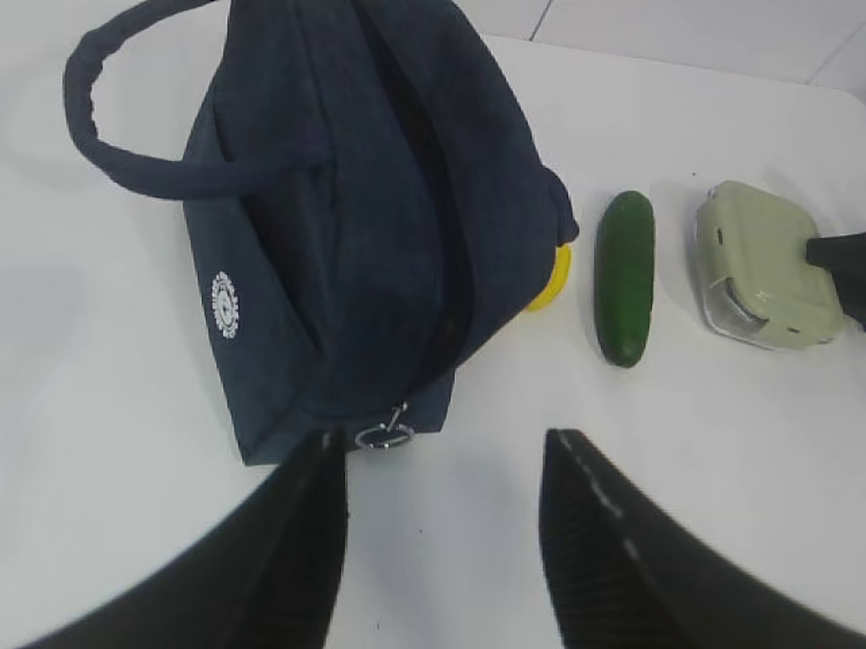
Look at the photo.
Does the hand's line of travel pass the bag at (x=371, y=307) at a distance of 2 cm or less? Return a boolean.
False
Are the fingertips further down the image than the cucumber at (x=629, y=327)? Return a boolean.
True
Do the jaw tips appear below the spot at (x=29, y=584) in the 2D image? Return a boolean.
False
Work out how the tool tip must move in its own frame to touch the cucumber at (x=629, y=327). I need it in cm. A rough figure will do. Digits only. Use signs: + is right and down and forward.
[12, 10, 30]
